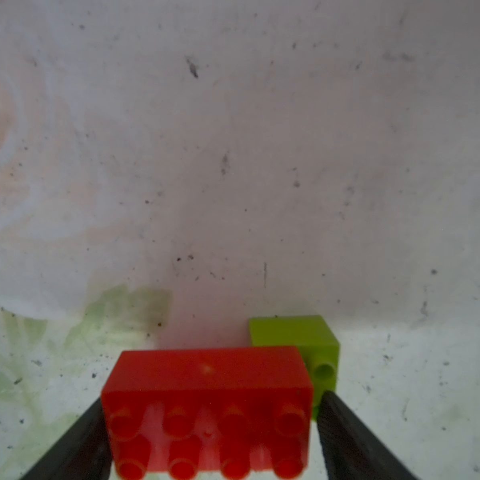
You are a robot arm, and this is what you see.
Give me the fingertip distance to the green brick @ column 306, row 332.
1.6 in
